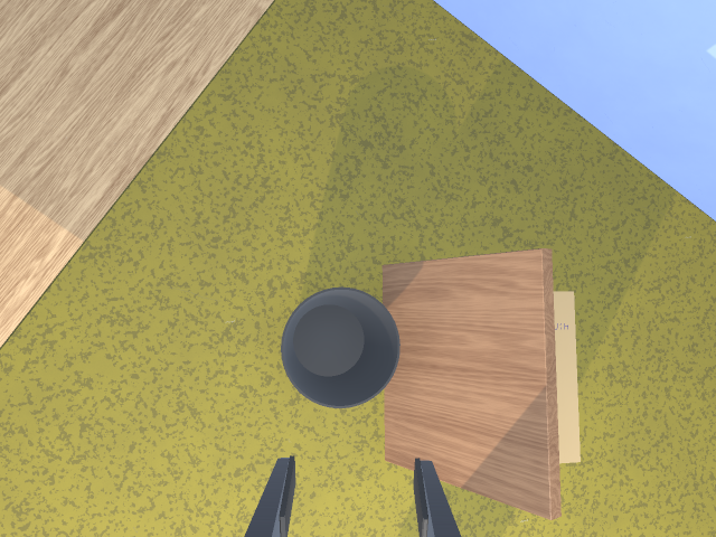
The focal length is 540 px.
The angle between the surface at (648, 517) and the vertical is 90 deg.
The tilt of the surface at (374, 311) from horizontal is 83 deg.
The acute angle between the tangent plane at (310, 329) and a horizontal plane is 0 deg.
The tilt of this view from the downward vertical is 10 deg.
